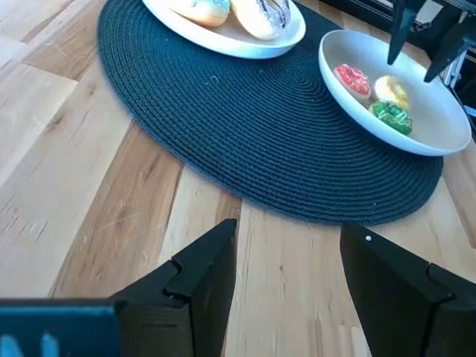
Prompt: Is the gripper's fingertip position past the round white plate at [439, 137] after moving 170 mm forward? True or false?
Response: False.

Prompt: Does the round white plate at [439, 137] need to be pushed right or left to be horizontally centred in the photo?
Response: Left.

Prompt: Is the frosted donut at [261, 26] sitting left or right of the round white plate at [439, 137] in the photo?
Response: Left.

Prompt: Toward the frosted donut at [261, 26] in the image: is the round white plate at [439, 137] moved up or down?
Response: Up.

